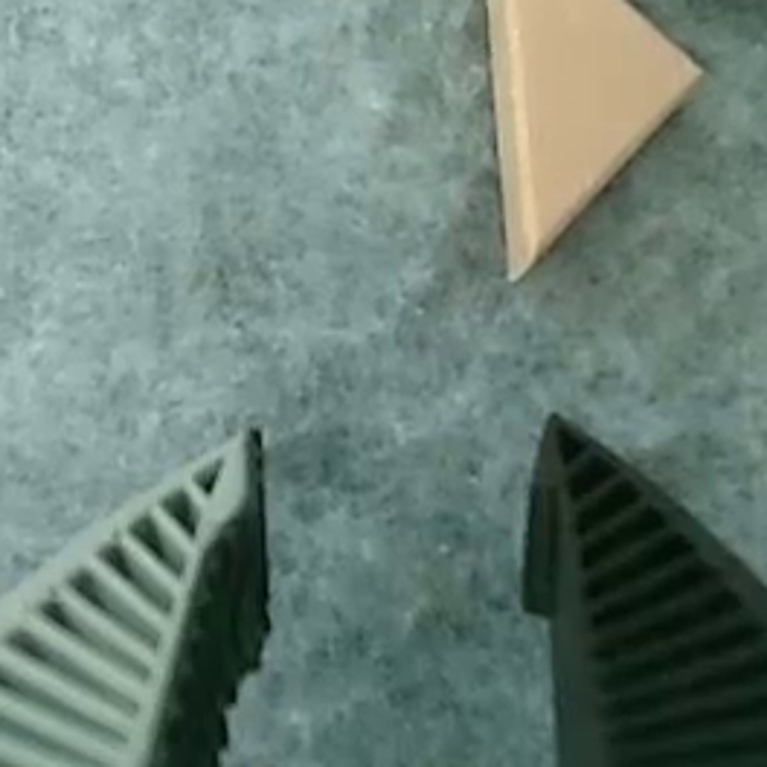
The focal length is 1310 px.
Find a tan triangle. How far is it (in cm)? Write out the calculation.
Pixel: (591, 76)
Opposite edges: (496, 84), (698, 69)
Size in pixels = √((698 − 496)² + (84 − 69)²) = 203 px
True size ≈ 2.4 cm
Distance = focal length × true size ÷ size in pixels = 1310 × 2.4 ÷ 203 = 15.5 cm
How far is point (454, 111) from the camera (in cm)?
16.0
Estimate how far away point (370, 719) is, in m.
0.14
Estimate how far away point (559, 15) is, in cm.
15.4
